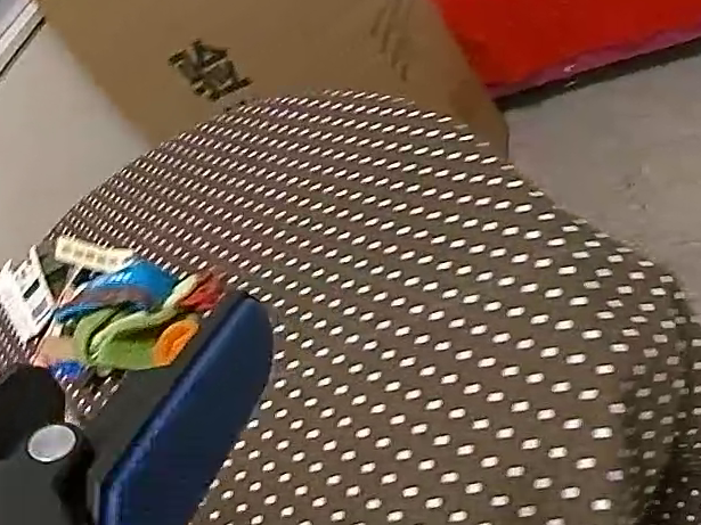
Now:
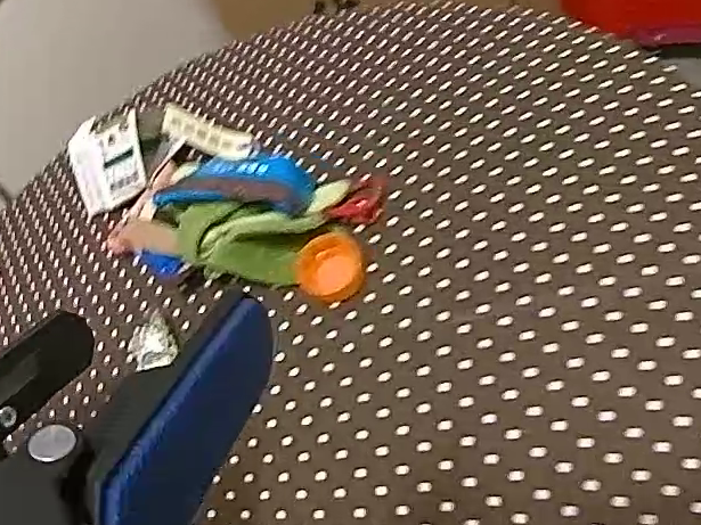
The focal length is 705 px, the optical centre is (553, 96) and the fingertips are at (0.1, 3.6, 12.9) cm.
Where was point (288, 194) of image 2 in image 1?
[143, 294]
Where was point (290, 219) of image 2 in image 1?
[149, 315]
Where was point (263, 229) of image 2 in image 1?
[132, 327]
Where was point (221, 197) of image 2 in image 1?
[100, 306]
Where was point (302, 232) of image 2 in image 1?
[160, 325]
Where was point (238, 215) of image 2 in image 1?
[114, 319]
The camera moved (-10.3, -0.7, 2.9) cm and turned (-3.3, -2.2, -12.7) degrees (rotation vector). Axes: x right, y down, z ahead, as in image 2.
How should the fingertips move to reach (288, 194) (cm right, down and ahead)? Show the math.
Match in image 1: (143, 294)
Lens distortion: too large to triangulate
Depth by eye ≈ 31.1 cm
Right of the camera ≈ -12.4 cm
Down from the camera ≈ 4.6 cm
Offset = (right, down, depth) - fingertips = (-12.4, 4.6, 31.1) - (0.1, 3.6, 12.9) = (-12.5, 1.0, 18.2) cm
Would the fingertips close on that exact spot? no
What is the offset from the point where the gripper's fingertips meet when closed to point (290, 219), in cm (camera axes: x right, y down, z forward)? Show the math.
Match in image 1: (149, 315)
Lens distortion: too large to triangulate
Depth by eye ≈ 30.9 cm
Right of the camera ≈ -12.3 cm
Down from the camera ≈ 5.8 cm
Offset = (right, down, depth) - fingertips = (-12.3, 5.8, 30.9) - (0.1, 3.6, 12.9) = (-12.4, 2.2, 18.0) cm
Would the fingertips close on that exact spot? no
